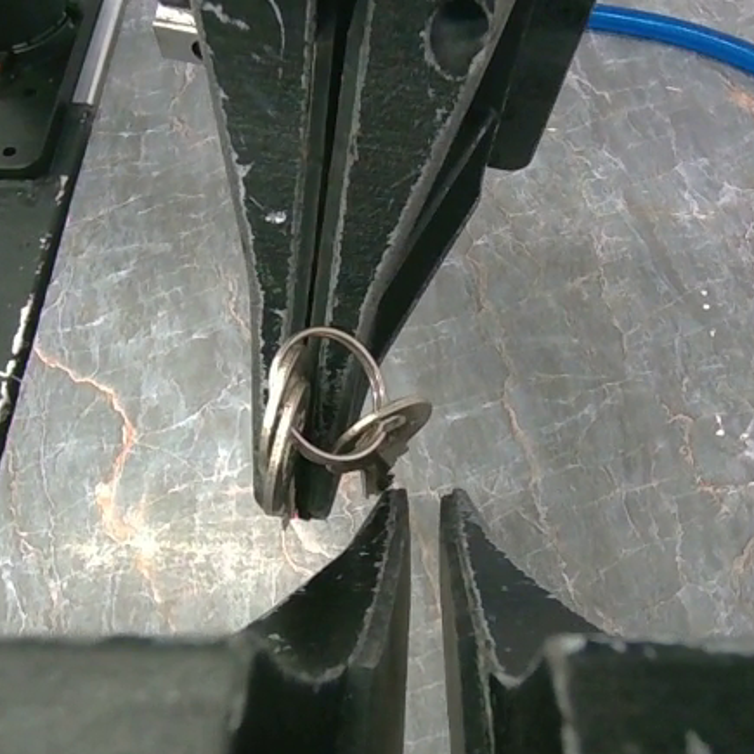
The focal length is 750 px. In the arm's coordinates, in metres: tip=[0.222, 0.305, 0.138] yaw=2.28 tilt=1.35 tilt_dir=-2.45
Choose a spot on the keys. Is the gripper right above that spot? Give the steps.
Keys: at (389, 425)
Where the gripper would land: (415, 628)
Gap right in the image: about -0.006 m
Gap up in the image: about -0.001 m
Image right, in the arm's axes = (cos(yaw), sin(yaw)) = (cos(2.28), sin(2.28)) = (-0.651, 0.759)
Image up, in the arm's axes = (-sin(yaw), cos(yaw)) = (-0.759, -0.651)
Move = gap right * image right + gap up * image up = -0.006 * (-0.651, 0.759) + (-0.001) * (-0.759, -0.651) = (0.005, -0.004) m
Goal = tip + move = (0.222, 0.305) + (0.005, -0.004) = (0.227, 0.301) m
Distance to move = sqrt(0.005^2 + (-0.004)^2) = 0.006 m
Lined up (within 0.02 m)? 0.006 < 0.02, so yes
